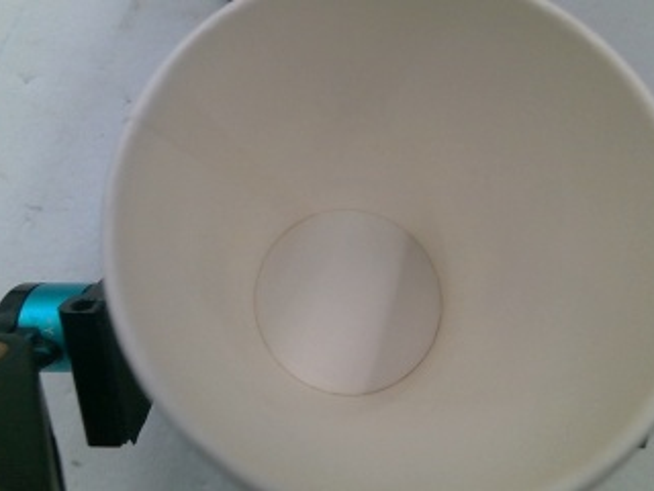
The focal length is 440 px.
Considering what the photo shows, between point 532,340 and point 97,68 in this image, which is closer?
point 532,340

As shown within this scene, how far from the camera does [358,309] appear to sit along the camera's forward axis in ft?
0.416

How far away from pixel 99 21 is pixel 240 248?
0.115 metres

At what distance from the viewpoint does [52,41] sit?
0.488 ft

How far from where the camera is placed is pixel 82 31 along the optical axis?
0.495ft

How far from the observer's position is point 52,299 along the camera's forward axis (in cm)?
7.6

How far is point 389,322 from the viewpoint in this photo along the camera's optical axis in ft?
0.414

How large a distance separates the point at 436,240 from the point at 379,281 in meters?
0.020

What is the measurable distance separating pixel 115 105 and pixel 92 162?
2.2 cm

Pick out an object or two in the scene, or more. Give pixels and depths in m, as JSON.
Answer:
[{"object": "empty cup", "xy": [385, 254], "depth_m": 0.132}]

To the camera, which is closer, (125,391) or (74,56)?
(125,391)

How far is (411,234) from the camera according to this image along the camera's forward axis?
0.129 meters

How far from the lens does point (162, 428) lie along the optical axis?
115 mm

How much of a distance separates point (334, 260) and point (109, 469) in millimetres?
81

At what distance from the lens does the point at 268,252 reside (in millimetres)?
127

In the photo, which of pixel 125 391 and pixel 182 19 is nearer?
pixel 125 391

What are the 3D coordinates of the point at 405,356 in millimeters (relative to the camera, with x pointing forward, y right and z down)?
(123, 22, 31)

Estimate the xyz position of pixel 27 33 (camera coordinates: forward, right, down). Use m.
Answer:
(0.150, -0.105, -0.075)
